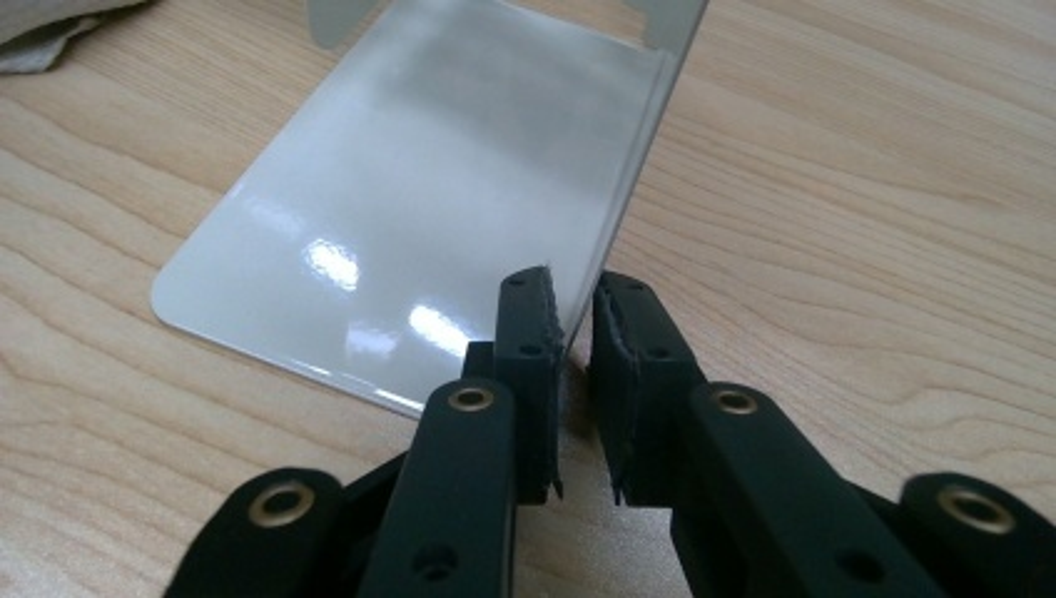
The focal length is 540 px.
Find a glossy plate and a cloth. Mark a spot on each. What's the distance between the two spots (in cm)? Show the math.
Glossy plate: at (444, 173), depth ≈ 13.8 cm
Cloth: at (48, 31), depth ≈ 14.7 cm
Gap in the image plane ≈ 11.7 cm
Depth gap = 14.7 - 13.8 = 0.9 cm
Distance = √(gap in the image plane² + depth gap²) = √(11.7² + 0.9²) = 11.7 cm
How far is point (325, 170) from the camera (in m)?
0.135
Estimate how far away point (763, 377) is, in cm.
11.7
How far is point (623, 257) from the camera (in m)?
0.130
